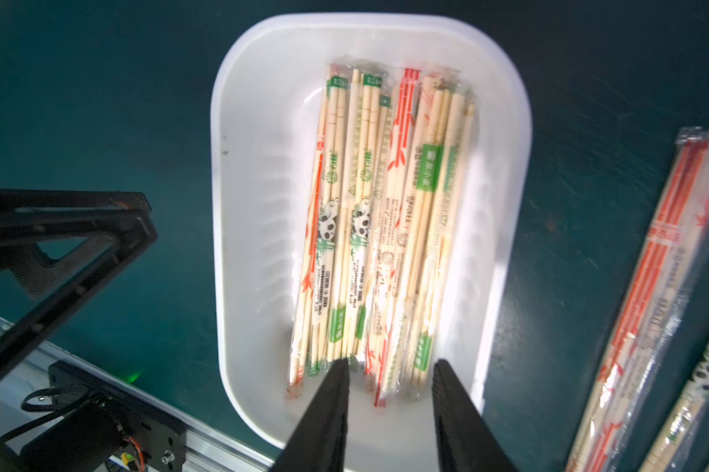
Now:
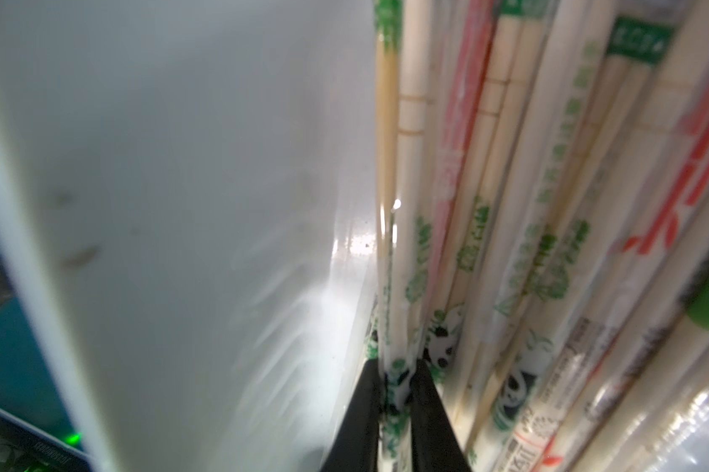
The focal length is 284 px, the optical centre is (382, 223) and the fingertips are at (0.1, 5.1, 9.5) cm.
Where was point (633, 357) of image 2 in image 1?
[406, 211]
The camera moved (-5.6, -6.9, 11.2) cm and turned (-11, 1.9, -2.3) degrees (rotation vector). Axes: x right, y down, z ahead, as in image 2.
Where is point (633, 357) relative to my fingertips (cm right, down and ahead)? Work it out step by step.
Match in image 1: (406, 211)
Lens distortion: small
Corrected for the turn = (406, 211) rotated by (11, -1.9, 2.3) degrees = (399, 156)
Disparity in x = 399 − 633 = -234 px
Pixels from centre = 399 − 382 = 17 px
Depth = (focal length × move right − pixels from centre × move ahead) ÷ disparity = (284 × (-5.6) − 17 × 11.2) ÷ (-234) = (-1590.4 − 190.4) ÷ (-234) = -1780.8 ÷ (-234) = 7.6 cm
Right of the camera ≈ 6.7 cm
Down from the camera ≈ 3.4 cm
Offset = (right, down, depth) − fingertips = (6.7, 3.4, 7.6) − (0.1, 5.1, 9.5) = (6.6, -1.7, -1.9) cm
If I closed now, would that point be between the fingertips? no
